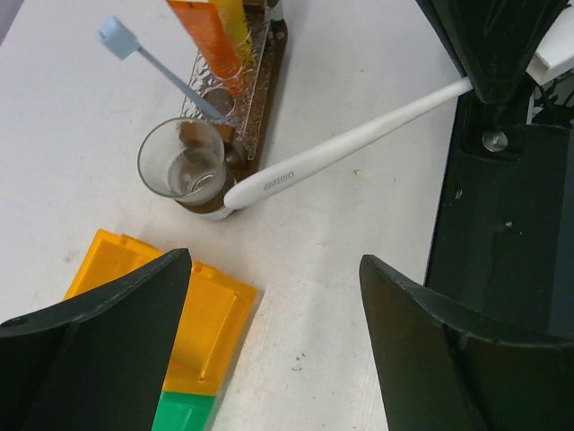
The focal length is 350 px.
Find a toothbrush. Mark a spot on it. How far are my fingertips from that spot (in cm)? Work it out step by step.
Where the fingertips would meet: pixel (273, 260), depth ≈ 14.9 cm
Toothbrush: pixel (282, 175), depth ≈ 17.5 cm
Forward = object depth - fingertip depth = 17.5 - 14.9 = 2.6 cm
Right of the fingertips ≈ 0.3 cm
Down from the fingertips ≈ -3.9 cm
Distance = √(forward² + right² + down²) = √(2.6² + 0.3² + (-3.9)²) = 4.7 cm
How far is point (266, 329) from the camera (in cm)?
41.4
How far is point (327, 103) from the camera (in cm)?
47.5
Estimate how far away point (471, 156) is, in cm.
44.0
